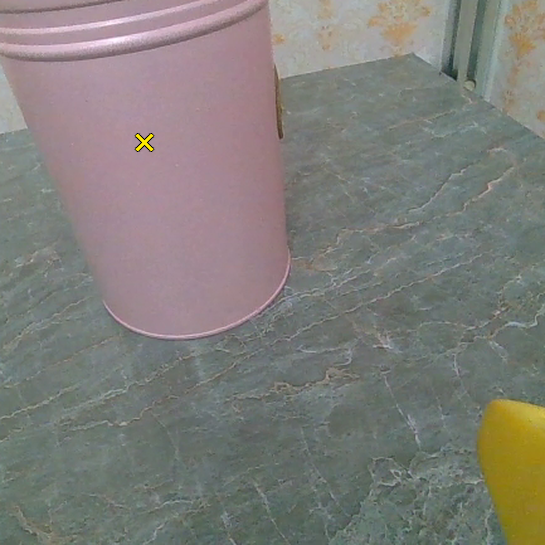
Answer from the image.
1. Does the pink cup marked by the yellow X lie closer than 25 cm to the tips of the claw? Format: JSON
{"value": true}
